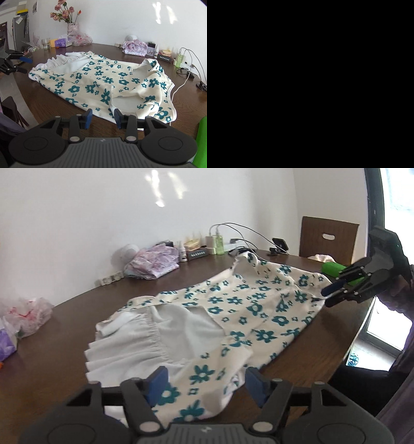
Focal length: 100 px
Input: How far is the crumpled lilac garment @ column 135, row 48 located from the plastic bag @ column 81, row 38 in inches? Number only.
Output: 20.7
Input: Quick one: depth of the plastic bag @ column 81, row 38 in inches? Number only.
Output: 32.1
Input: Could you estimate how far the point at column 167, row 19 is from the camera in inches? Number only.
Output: 18.1
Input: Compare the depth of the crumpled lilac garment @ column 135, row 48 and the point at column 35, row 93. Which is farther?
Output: crumpled lilac garment @ column 135, row 48
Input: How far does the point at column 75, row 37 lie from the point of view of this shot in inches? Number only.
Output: 31.1
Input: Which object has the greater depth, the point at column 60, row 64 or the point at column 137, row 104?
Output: point at column 60, row 64
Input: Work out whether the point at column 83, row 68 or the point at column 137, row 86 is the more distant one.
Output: point at column 83, row 68
